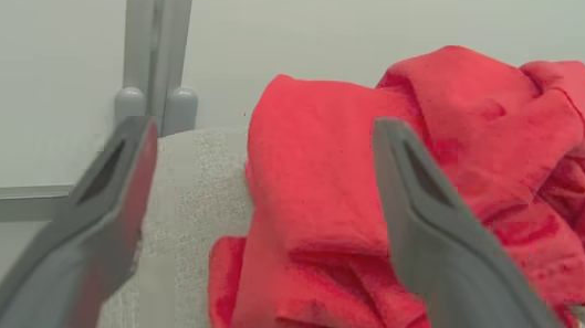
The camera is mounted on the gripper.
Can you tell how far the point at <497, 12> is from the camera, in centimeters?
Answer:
~76.4 cm.
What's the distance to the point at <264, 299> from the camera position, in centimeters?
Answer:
~22.0 cm.
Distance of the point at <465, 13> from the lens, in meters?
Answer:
~0.750 m.
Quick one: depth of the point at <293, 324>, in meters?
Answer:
~0.222 m.
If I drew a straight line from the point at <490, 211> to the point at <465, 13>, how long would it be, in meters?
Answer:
~0.613 m.
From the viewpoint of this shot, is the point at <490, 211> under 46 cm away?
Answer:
Yes.
